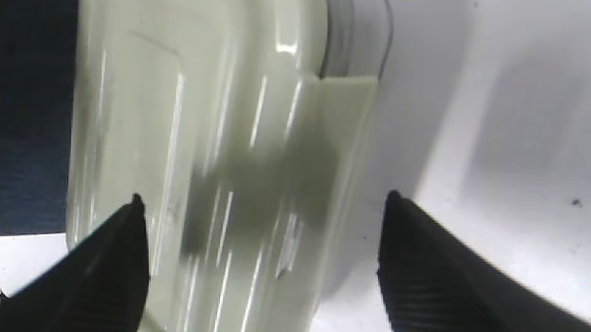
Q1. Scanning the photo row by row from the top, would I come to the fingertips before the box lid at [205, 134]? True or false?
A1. False

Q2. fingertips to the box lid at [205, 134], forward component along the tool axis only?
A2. 1.1 centimetres

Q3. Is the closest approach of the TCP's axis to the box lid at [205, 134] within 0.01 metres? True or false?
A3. False

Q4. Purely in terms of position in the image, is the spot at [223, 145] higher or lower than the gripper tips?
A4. Higher

